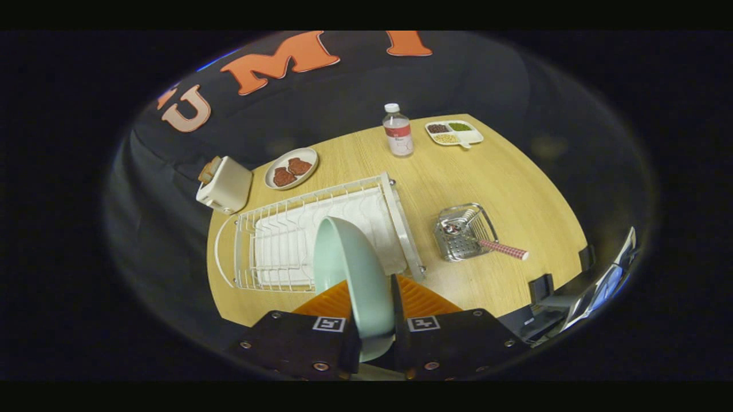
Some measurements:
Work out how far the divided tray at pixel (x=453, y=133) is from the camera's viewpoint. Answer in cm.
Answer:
46.1 centimeters
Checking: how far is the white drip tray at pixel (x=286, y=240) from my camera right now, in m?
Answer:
0.422 meters
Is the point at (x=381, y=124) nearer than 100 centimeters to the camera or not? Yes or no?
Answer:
yes
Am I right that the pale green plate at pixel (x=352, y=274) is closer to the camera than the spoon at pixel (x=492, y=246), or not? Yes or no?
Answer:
yes
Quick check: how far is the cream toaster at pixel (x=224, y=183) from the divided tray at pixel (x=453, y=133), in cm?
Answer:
70.2 centimeters
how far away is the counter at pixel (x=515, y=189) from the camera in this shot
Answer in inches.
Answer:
14.2 inches
